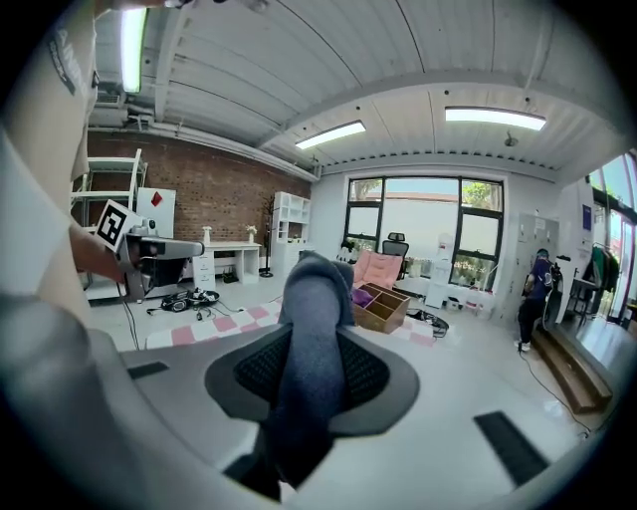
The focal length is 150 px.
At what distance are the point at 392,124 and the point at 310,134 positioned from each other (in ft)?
4.842

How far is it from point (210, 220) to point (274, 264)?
166.6cm

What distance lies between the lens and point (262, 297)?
227.6cm

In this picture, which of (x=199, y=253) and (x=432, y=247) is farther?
(x=432, y=247)

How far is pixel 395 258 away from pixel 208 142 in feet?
11.784

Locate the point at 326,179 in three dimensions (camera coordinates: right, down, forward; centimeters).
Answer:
(29.0, -199.9, 394.8)

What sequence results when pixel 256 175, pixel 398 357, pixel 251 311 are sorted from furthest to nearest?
pixel 256 175 → pixel 251 311 → pixel 398 357

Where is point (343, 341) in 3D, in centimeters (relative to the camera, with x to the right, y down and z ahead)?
(1.6, 5.3, 8.0)

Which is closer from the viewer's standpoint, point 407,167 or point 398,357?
point 398,357

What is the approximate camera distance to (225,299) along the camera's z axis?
6.593 feet

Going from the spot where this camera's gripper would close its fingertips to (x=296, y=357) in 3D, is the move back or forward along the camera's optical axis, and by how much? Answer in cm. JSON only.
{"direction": "back", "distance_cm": 2.9}

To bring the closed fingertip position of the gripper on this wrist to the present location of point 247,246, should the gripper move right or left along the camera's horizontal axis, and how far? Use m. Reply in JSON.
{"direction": "left", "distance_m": 1.241}

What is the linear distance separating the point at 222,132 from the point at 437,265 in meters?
4.711

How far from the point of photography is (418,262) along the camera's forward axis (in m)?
2.910

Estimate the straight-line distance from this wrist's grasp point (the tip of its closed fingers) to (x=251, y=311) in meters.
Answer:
0.515

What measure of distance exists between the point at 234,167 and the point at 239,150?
1.314ft

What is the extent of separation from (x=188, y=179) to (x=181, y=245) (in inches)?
116.78

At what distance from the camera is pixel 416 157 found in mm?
2432

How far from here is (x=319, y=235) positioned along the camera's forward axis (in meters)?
4.182

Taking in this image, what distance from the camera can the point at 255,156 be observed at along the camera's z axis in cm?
259.6

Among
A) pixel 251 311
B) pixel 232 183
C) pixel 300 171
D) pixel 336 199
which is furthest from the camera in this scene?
pixel 336 199

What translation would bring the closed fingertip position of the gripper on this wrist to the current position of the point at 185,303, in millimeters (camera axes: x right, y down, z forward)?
(-1671, 613, 1399)

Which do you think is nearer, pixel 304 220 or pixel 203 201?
pixel 203 201

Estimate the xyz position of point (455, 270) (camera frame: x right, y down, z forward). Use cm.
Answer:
(283.9, 39.0, 241.2)

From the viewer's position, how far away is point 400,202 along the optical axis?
122.01 inches

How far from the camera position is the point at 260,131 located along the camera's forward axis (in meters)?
2.301

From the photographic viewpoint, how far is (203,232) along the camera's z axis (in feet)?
7.868
